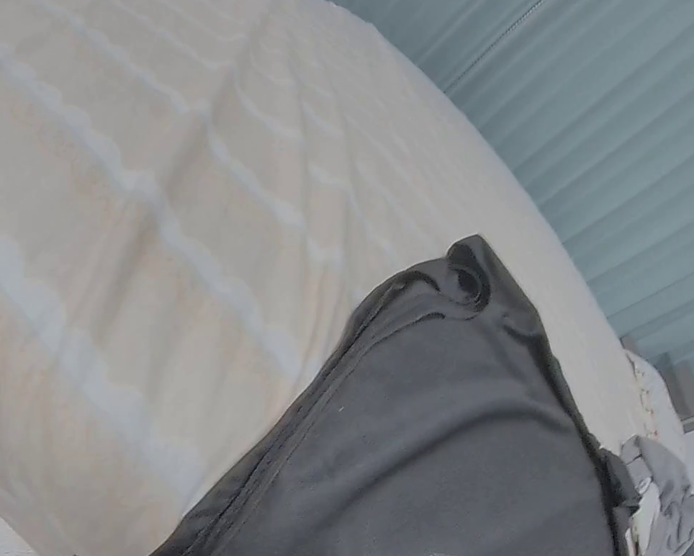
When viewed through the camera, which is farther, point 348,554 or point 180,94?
point 180,94

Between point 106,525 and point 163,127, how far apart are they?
20.8 centimetres

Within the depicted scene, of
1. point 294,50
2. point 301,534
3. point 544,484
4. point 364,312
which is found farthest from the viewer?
point 294,50

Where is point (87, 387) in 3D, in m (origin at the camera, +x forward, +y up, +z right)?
(0.105, -0.035, -0.090)

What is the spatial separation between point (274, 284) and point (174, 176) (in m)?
0.08

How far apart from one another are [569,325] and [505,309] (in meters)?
0.37

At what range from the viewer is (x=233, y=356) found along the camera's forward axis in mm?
152

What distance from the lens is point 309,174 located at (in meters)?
0.28

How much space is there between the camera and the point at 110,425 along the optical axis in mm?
105

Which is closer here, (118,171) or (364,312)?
(118,171)

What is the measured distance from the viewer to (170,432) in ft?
0.38

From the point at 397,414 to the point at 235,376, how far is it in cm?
9.2

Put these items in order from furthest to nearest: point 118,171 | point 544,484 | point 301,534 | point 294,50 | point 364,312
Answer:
point 294,50, point 544,484, point 364,312, point 118,171, point 301,534

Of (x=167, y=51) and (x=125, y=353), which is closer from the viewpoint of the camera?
(x=125, y=353)

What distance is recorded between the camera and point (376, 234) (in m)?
0.29

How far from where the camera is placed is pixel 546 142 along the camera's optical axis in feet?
4.87

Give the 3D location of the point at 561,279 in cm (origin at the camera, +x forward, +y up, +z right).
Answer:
(84.4, 1.6, 49.3)

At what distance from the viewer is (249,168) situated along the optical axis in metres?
0.24

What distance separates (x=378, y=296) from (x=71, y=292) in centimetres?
17.2

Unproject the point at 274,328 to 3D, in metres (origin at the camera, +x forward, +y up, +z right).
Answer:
(0.175, -0.023, -0.034)

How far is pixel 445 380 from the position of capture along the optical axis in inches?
9.57

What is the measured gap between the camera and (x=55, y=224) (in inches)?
4.97

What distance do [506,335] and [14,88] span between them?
417 mm
